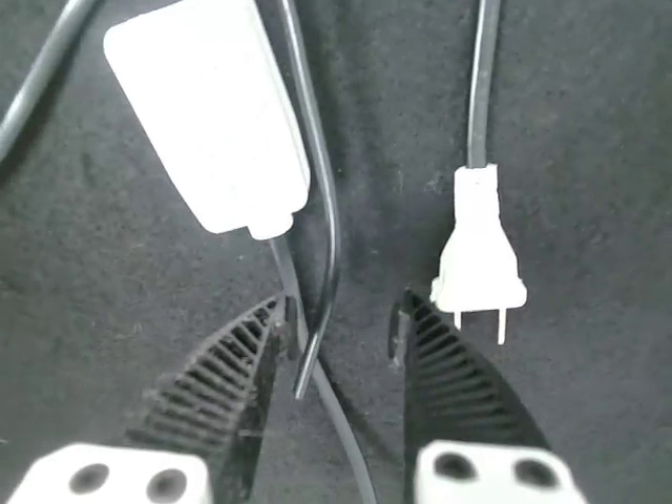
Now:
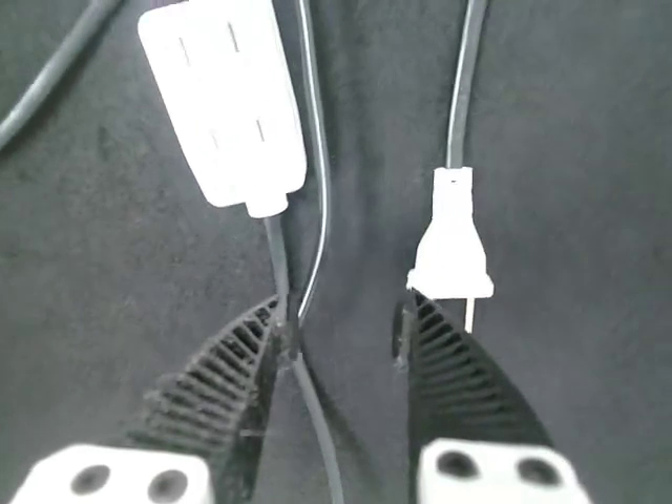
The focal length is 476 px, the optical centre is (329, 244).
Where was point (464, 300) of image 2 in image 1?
[496, 311]
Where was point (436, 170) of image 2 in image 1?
[456, 171]
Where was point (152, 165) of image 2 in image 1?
[144, 190]
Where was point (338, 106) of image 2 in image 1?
[340, 112]
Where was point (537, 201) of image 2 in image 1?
[572, 197]
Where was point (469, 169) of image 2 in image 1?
[494, 166]
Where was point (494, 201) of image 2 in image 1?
[522, 201]
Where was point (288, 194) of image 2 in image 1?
[293, 214]
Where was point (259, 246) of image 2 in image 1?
[267, 267]
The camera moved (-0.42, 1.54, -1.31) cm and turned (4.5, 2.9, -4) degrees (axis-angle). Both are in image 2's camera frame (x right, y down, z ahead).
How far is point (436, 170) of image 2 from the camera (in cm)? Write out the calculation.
Same point in image 1: (456, 171)
Lens distortion: small
Without the rotation = (456, 171) rotated by (-4.5, -2.9, 4) degrees = (433, 218)
Disparity in y = 218 - 170 = 48 px
Pixels from centre = 218 - 244 = -26 px
Depth = (focal length · move down - pixels from centre · move ahead) / disparity = (476 · 1.54 - (-26) · (-1.31)) / 48 = (733.04 - 34.06) / 48 = 698.98 / 48 = 14.6 cm
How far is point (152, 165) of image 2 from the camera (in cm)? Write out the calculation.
Same point in image 1: (144, 190)
Lens distortion: small
Without the rotation = (144, 190) rotated by (-4.5, -2.9, 4) degrees = (120, 213)
Disparity in y = 213 - 165 = 48 px
Pixels from centre = 213 - 244 = -31 px
Depth = (focal length · move down - pixels from centre · move ahead) / disparity = (476 · 1.54 - (-31) · (-1.31)) / 48 = (733.04 - 40.61) / 48 = 692.43 / 48 = 14.4 cm
